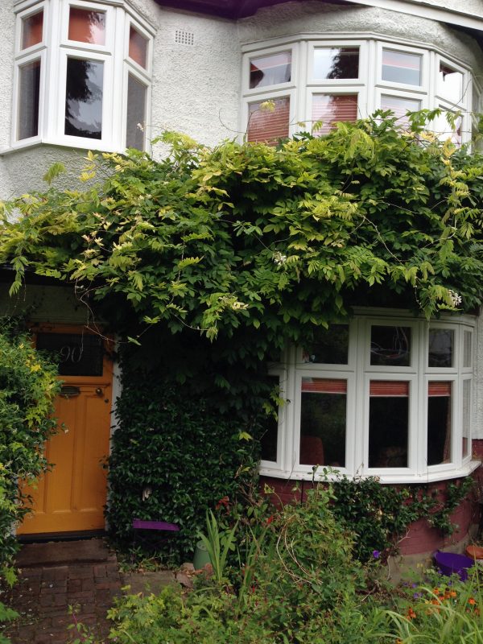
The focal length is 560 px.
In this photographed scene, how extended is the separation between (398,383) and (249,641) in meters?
3.14

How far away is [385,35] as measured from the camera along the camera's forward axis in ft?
20.7

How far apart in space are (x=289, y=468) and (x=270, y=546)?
130 centimetres

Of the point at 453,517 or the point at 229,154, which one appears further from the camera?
the point at 453,517

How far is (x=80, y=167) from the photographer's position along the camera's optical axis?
5.73 metres

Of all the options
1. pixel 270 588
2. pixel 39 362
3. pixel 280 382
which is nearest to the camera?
pixel 270 588

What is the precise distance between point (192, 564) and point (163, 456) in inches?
40.3

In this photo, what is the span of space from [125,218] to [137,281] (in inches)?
26.0

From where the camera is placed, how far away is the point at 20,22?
6070 millimetres

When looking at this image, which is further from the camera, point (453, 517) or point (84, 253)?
point (453, 517)

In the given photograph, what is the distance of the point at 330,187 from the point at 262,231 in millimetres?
734

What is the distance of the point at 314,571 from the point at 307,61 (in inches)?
208

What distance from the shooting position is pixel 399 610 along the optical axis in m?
4.05

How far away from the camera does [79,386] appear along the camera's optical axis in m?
5.87

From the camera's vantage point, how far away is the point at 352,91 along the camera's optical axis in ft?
20.5

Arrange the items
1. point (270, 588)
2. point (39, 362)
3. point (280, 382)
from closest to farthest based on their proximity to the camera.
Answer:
point (270, 588) → point (39, 362) → point (280, 382)

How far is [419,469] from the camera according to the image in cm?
566

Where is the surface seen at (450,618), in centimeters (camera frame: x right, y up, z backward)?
(127, -180, -338)

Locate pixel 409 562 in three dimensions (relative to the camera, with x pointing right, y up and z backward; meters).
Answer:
(1.65, -2.37, -5.50)

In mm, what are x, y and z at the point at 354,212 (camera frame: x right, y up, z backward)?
(986, 958, -4871)

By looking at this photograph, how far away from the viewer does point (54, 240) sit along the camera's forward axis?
17.0ft

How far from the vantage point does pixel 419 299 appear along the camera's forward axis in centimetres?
518
